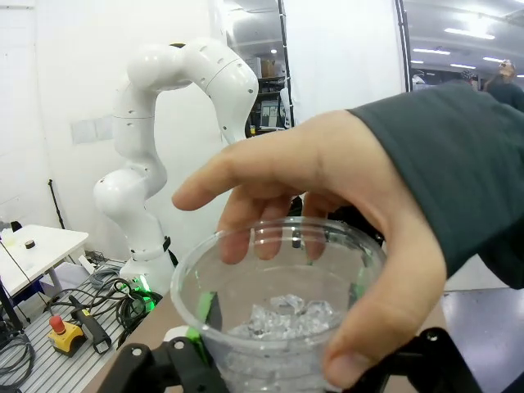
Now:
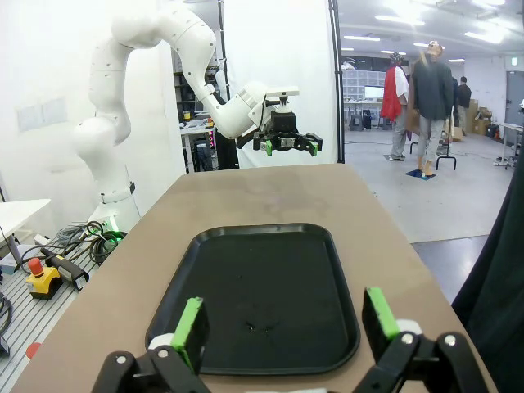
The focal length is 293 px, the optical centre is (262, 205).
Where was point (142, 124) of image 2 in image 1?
[197, 148]
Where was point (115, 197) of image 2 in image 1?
[145, 256]
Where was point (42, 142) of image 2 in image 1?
[96, 156]
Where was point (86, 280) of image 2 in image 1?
[108, 345]
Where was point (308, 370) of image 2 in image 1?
out of view
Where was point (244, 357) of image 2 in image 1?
out of view
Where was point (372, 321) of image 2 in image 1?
on the gripper
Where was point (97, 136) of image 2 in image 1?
[121, 194]
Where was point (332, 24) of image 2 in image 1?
[402, 40]
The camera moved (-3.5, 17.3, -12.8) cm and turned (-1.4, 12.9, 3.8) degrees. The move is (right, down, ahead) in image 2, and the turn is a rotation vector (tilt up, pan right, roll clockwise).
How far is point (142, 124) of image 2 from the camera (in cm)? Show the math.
Match in image 1: (197, 148)
Lens distortion: too large to triangulate
Depth ~ 175.0 cm
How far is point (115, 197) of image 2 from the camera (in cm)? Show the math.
Match in image 1: (145, 256)
Lens distortion: too large to triangulate
Depth ~ 80.6 cm
